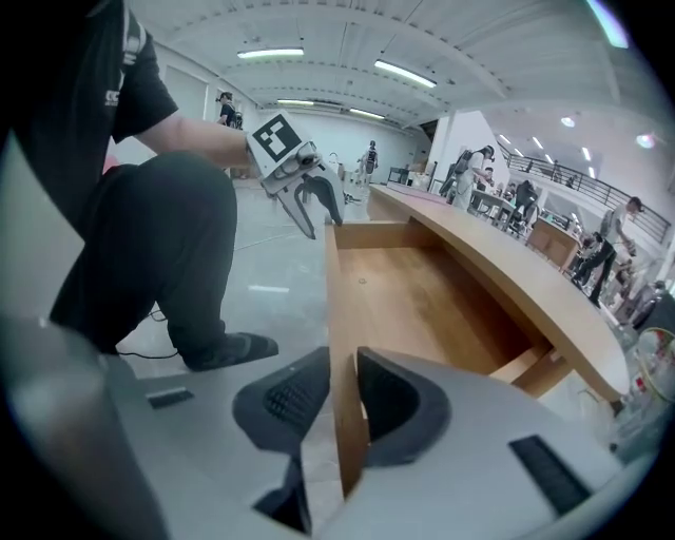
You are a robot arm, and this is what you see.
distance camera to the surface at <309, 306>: 0.647 meters
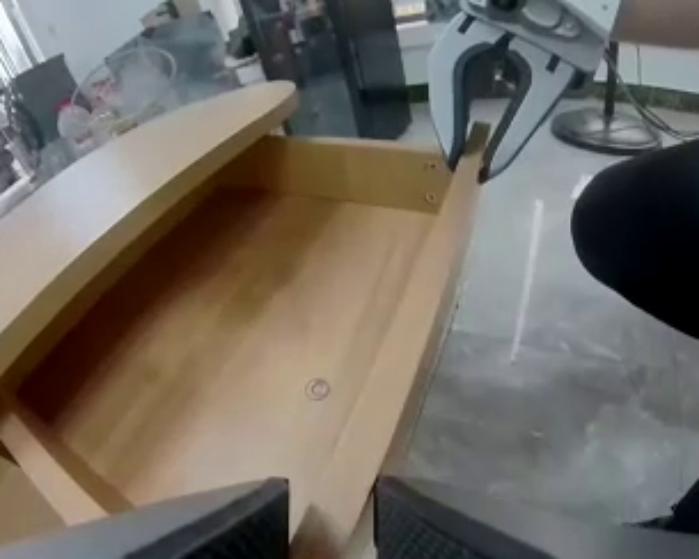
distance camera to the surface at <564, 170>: 0.965 meters
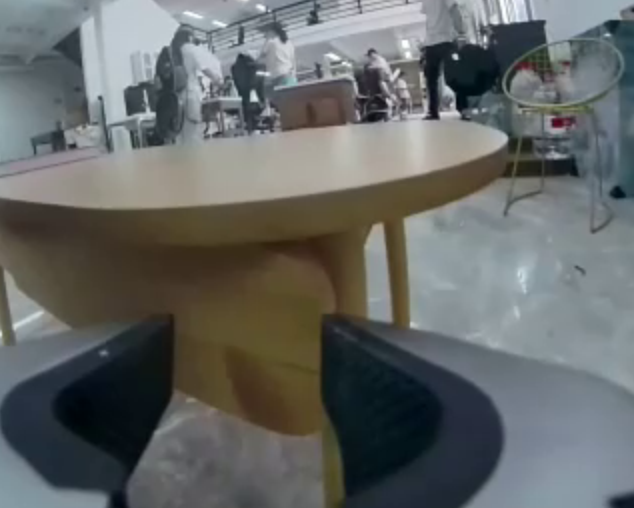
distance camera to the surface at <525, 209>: 1.301 meters
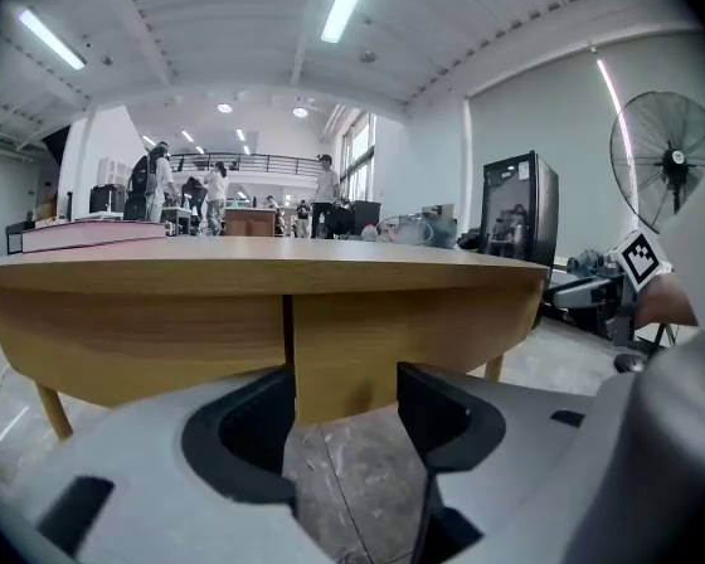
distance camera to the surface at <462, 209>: 2.036 meters
